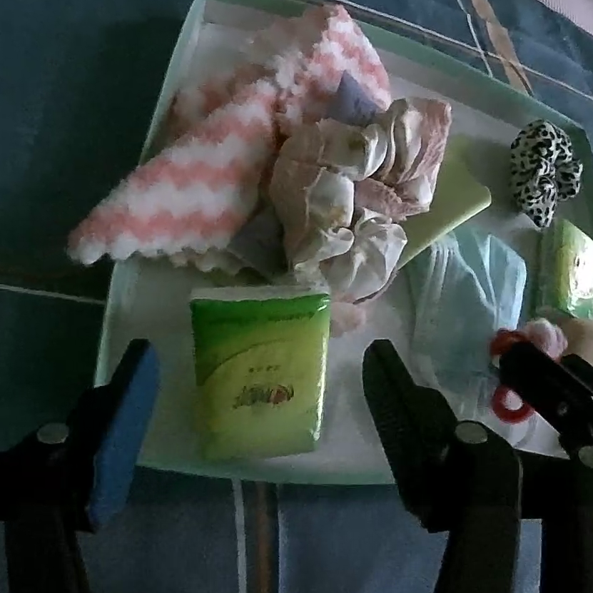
### Judging by the image, how wide do you think the green tissue pack at (257, 340) is? Round it.
approx. 4 cm

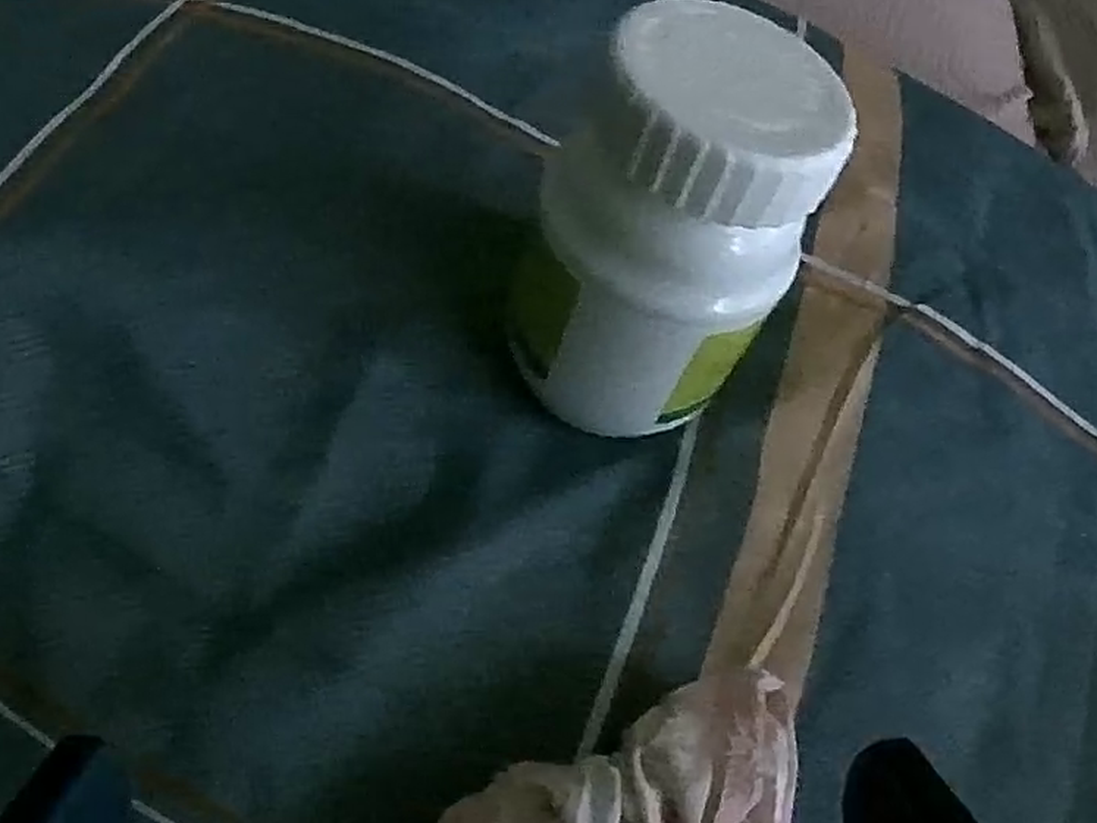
### Judging by the image, how wide do you think the white pill bottle is? Round it.
approx. 6 cm

